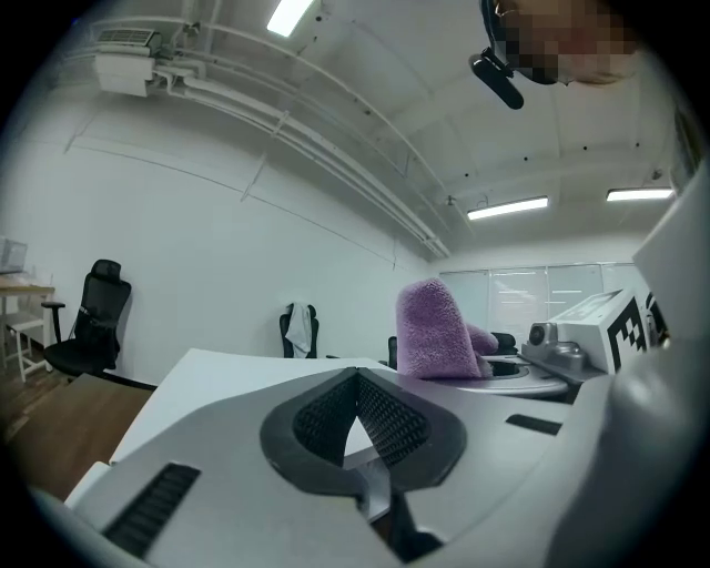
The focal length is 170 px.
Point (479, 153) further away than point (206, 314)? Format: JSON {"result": true}
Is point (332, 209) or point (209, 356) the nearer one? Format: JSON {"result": "point (209, 356)"}
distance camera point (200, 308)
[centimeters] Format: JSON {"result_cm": 123}
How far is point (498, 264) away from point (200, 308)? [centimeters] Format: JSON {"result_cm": 470}
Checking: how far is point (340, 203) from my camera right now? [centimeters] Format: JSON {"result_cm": 233}
